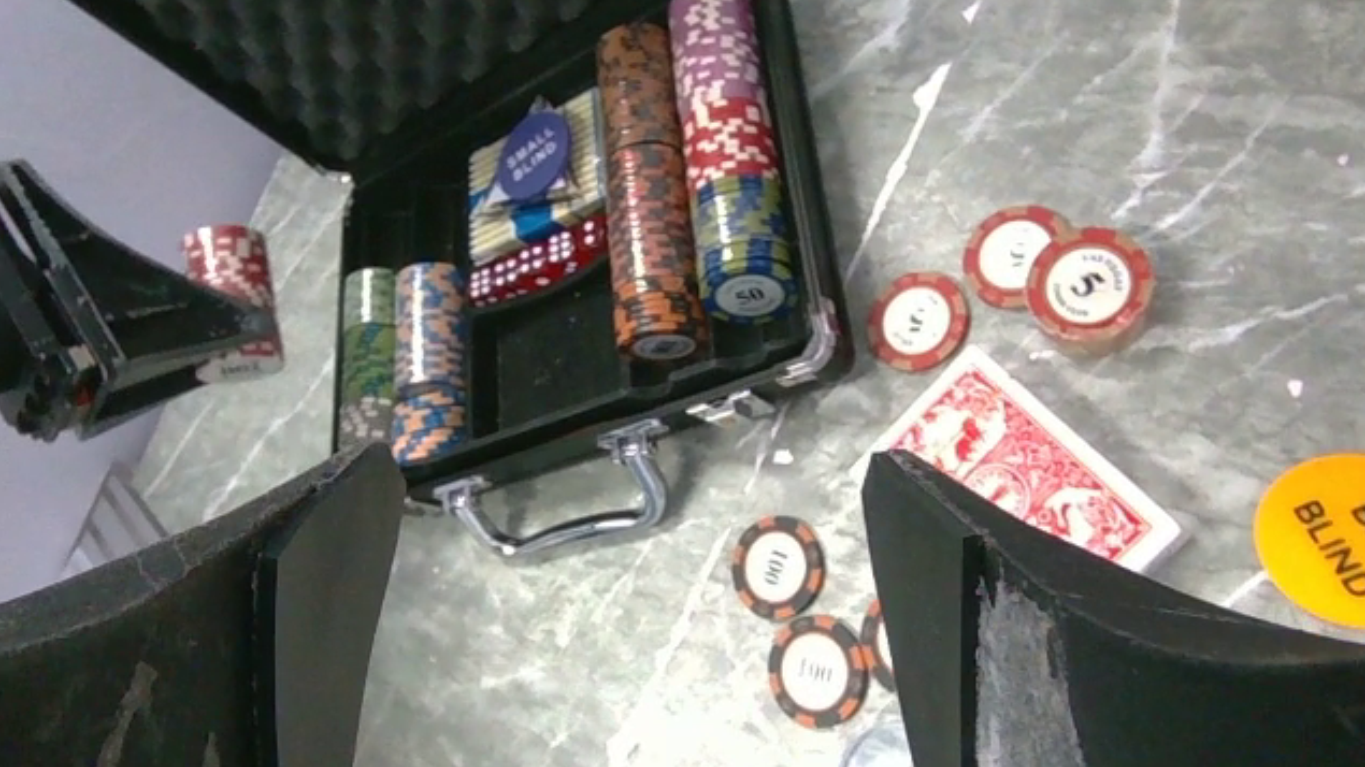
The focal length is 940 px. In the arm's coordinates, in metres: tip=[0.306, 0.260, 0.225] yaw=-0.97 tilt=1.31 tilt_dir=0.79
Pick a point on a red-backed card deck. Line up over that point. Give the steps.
Red-backed card deck: at (974, 424)
Where the gripper would land: (1022, 604)
Gap right in the image ≈ -0.002 m
Gap up in the image ≈ 0.059 m
Image right, in the arm's axes = (cos(yaw), sin(yaw)) = (cos(-0.97), sin(-0.97)) = (0.565, -0.825)
Image up, in the arm's axes = (-sin(yaw), cos(yaw)) = (0.825, 0.565)
Move = gap right · image right + gap up · image up = -0.002 · (0.565, -0.825) + 0.059 · (0.825, 0.565) = (0.048, 0.035) m
Goal = tip + move = (0.306, 0.260) + (0.048, 0.035) = (0.354, 0.295) m
Distance to move = √(0.048² + 0.035²) = 0.059 m
Lined up already (within 0.02 m)? 0.059 ≥ 0.02, so no
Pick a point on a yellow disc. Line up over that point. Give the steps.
Yellow disc: at (1361, 529)
Where the gripper would land: (1022, 604)
Gap right in the image ≈ 0.098 m
Gap up in the image ≈ 0.013 m
Image right, in the arm's axes = (cos(yaw), sin(yaw)) = (cos(-0.97), sin(-0.97)) = (0.565, -0.825)
Image up, in the arm's axes = (-sin(yaw), cos(yaw)) = (0.825, 0.565)
Move = gap right · image right + gap up · image up = 0.098 · (0.565, -0.825) + 0.013 · (0.825, 0.565) = (0.066, -0.074) m
Goal = tip + move = (0.306, 0.260) + (0.066, -0.074) = (0.372, 0.186) m
Distance to move = √(0.066² + (-0.074)²) = 0.099 m
Lined up already (within 0.02 m)? 0.099 ≥ 0.02, so no
